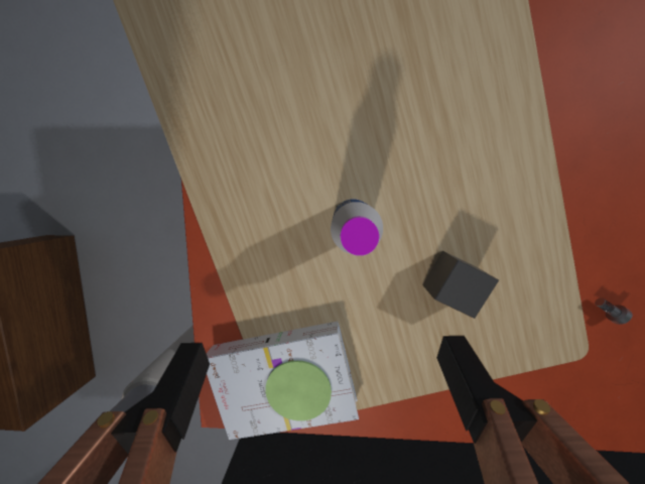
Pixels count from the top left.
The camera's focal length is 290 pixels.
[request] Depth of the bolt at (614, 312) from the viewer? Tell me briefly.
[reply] Estimated at 349 millimetres.
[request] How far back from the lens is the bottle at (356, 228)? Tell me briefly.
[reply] I'd say 223 millimetres.
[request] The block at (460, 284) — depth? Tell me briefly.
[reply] Roughly 319 millimetres from the viewpoint.
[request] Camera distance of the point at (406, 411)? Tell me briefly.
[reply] That's 410 millimetres.
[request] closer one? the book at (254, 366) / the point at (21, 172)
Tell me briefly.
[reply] Going with the book at (254, 366).
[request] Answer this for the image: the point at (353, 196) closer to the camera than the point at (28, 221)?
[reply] yes
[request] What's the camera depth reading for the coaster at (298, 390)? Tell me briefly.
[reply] 371 millimetres or so.
